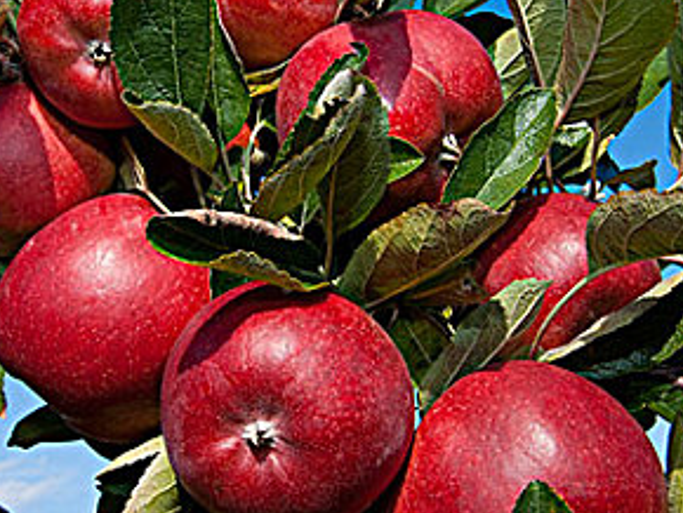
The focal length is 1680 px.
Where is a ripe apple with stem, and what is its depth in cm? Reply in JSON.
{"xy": [95, 316], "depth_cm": 50.9}
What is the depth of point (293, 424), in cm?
46.1
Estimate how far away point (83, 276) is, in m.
0.513
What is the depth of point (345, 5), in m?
0.546
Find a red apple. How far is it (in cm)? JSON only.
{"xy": [286, 410], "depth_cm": 46.2}
